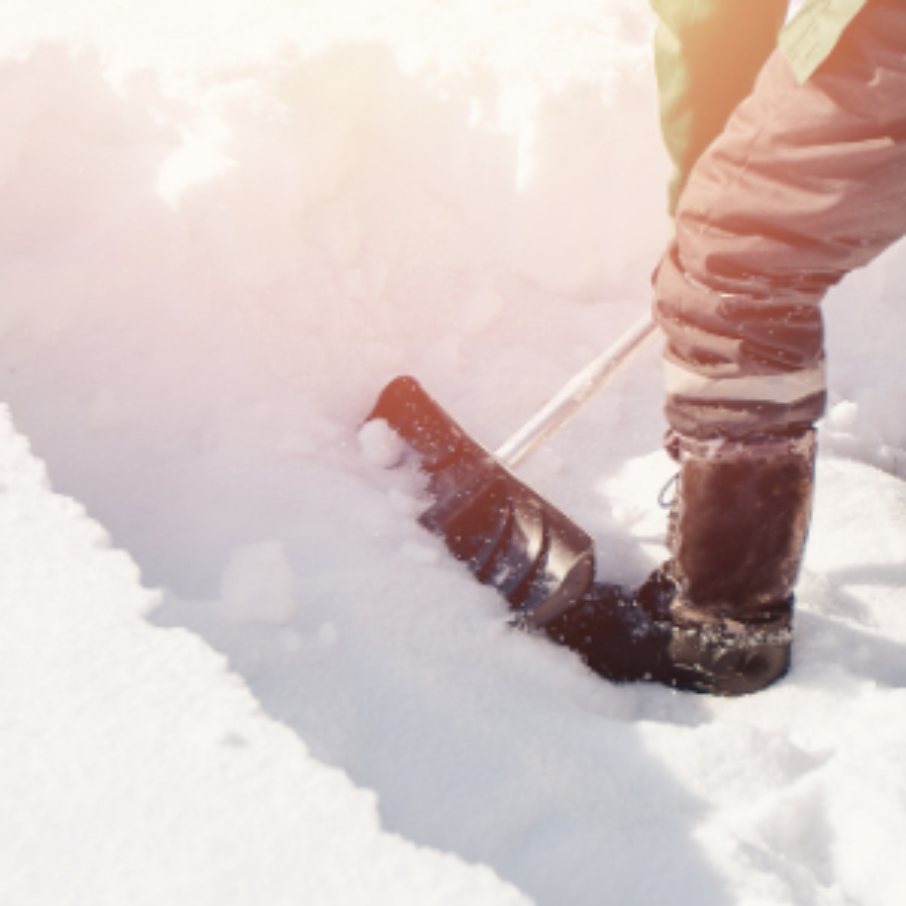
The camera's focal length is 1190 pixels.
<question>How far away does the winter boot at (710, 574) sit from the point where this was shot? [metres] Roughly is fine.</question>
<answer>I'd say 1.2 m.</answer>
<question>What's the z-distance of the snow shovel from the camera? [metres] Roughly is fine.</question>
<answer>1.5 m from the camera.</answer>
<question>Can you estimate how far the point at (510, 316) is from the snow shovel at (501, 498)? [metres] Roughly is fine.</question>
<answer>I get 0.5 m.</answer>
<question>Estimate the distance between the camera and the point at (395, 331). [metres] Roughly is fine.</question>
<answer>That's 1.8 m.</answer>
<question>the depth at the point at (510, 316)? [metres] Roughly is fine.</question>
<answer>Close to 1.9 m.</answer>
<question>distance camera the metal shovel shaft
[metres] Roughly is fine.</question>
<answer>Close to 1.5 m.</answer>
